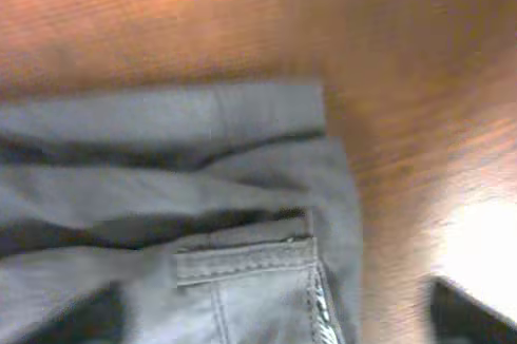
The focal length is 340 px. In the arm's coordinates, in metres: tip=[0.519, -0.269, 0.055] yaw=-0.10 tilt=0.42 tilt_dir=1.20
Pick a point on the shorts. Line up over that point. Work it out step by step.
Shorts: at (226, 247)
Going straight down, the gripper lands at: (265, 251)
Offset right in the picture: about -0.015 m
Offset up in the picture: about 0.001 m
Picture right, in the arm's axes = (cos(yaw), sin(yaw)) = (cos(-0.10), sin(-0.10)) = (0.995, -0.100)
Picture up, in the arm's axes = (-sin(yaw), cos(yaw)) = (0.100, 0.995)
Move = offset right * picture right + offset up * picture up = -0.015 * (0.995, -0.100) + 0.001 * (0.100, 0.995) = (-0.015, 0.002) m
Goal = tip + move = (0.519, -0.269) + (-0.015, 0.002) = (0.504, -0.267) m
Distance to move = sqrt((-0.015)^2 + 0.002^2) = 0.015 m
Lined up before moving (within 0.02 m)? 0.015 < 0.02, so yes
